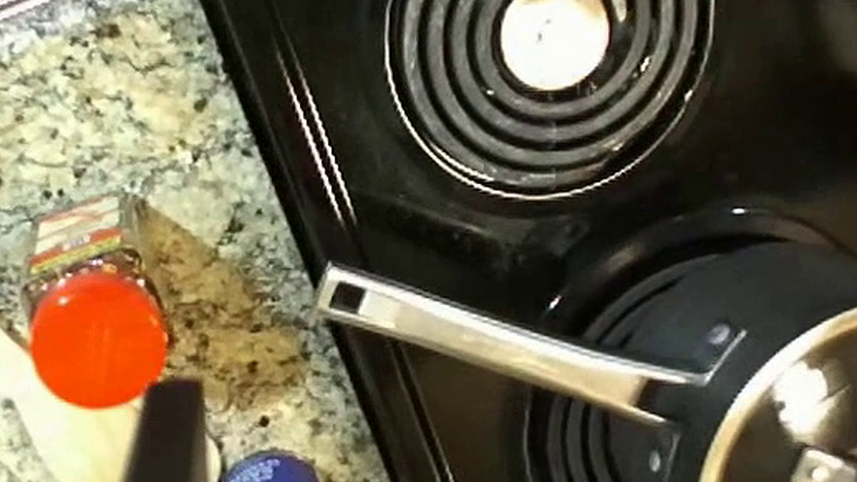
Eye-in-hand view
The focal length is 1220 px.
1. Report the depth value at the lid near (96, 332). (Unit: centimeters) Round it. Format: JSON
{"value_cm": 50}
2. Width across the lid near (96, 332), please. (Unit: centimeters) Round it. Format: JSON
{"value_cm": 5}
